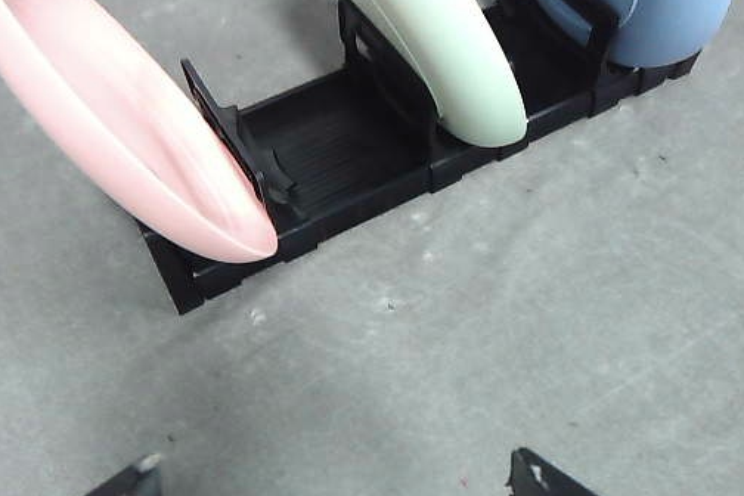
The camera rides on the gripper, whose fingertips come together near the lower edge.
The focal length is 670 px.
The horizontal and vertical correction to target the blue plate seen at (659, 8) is 0.184m right and 0.099m up.
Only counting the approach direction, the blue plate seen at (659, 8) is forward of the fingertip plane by 0.319m.
